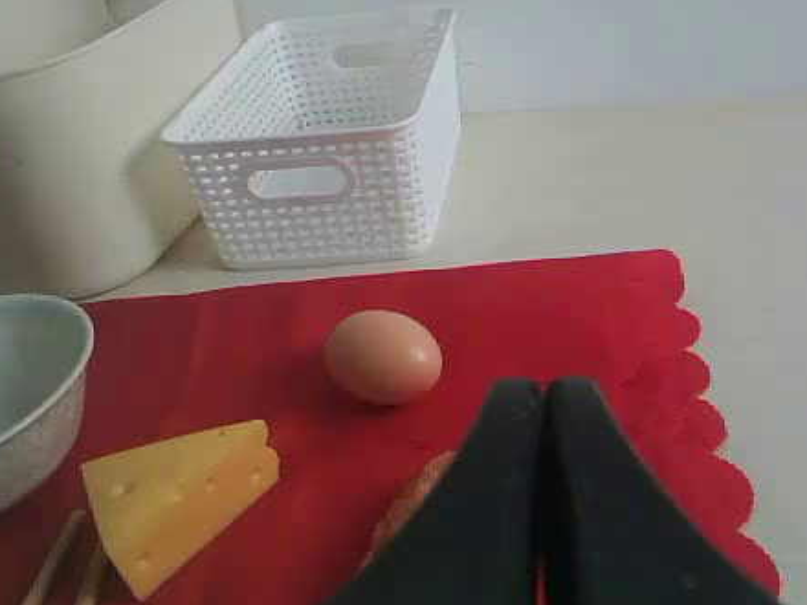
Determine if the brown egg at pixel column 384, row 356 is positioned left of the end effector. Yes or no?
yes
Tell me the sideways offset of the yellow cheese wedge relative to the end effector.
left 139 millimeters
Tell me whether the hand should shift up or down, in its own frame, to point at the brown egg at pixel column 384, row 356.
down
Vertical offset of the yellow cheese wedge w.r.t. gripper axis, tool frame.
down 152 millimeters
